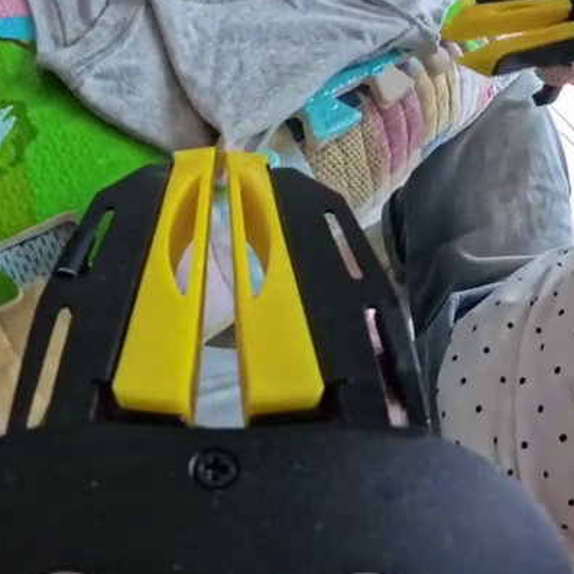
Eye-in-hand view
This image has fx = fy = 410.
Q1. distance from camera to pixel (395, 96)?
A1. Approximately 384 millimeters.

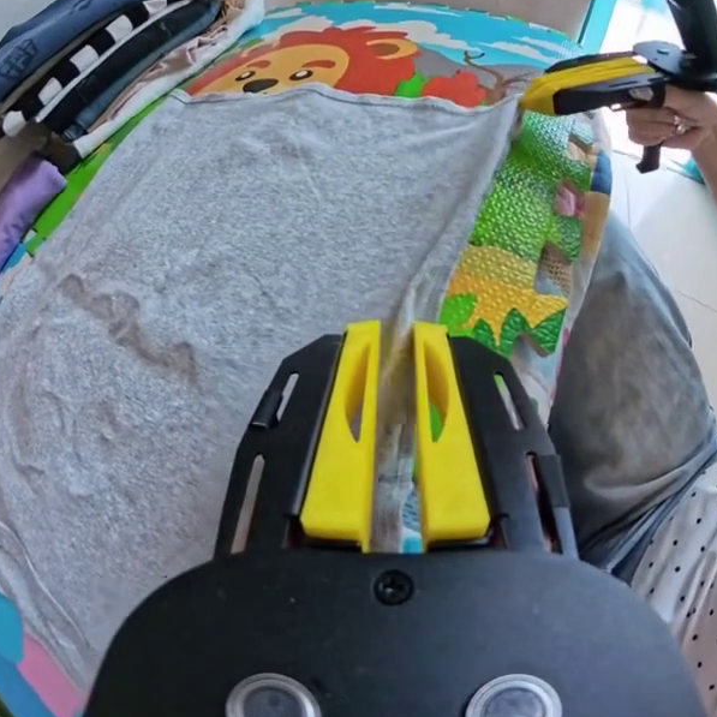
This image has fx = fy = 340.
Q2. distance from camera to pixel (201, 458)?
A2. Approximately 241 millimeters.

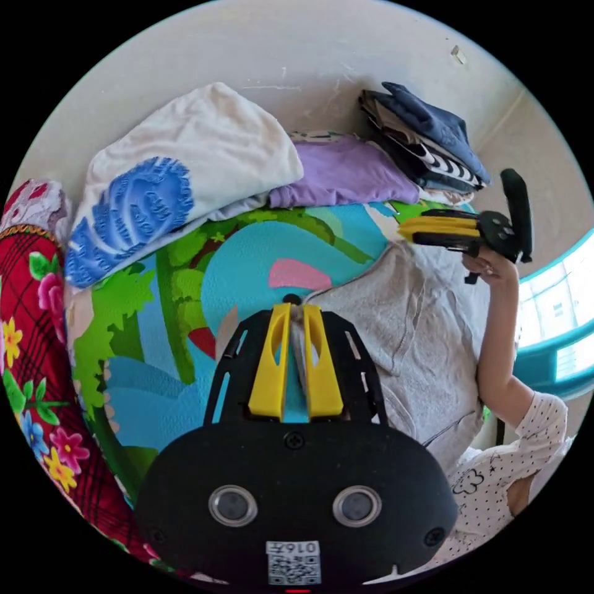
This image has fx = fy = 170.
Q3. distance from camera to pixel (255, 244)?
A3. Approximately 319 millimeters.

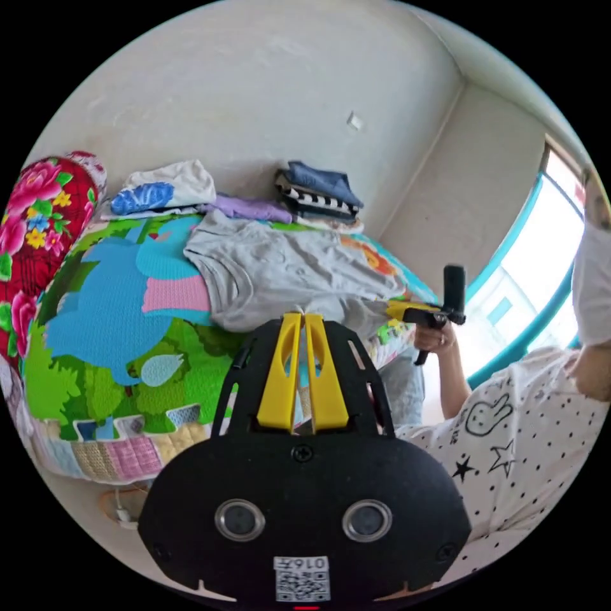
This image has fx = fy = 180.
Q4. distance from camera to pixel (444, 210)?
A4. Approximately 1624 millimeters.

